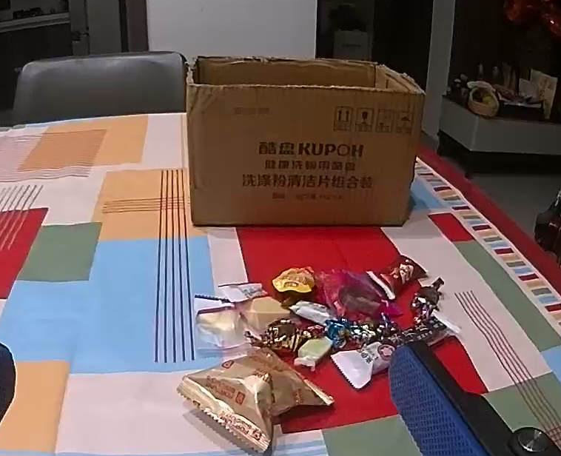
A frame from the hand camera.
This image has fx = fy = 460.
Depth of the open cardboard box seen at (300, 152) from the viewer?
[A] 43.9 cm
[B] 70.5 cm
A
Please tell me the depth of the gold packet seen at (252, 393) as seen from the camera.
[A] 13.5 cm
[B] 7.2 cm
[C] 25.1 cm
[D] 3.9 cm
C
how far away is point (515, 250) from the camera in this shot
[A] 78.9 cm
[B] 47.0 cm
B
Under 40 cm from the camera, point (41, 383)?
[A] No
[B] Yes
B
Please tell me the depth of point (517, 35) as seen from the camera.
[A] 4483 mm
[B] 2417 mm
B
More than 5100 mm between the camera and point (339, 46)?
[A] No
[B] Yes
A
